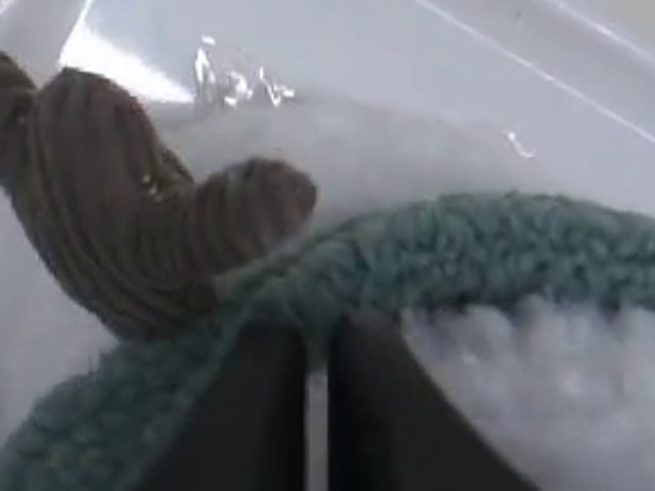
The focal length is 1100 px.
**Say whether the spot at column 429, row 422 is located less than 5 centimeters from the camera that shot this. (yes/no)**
no

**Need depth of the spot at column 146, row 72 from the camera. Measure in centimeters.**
approx. 28.5 centimeters

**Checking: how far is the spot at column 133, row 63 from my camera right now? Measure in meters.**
approx. 0.285 meters

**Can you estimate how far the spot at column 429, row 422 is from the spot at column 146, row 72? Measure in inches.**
approx. 8.2 inches

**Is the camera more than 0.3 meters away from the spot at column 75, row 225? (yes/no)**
no

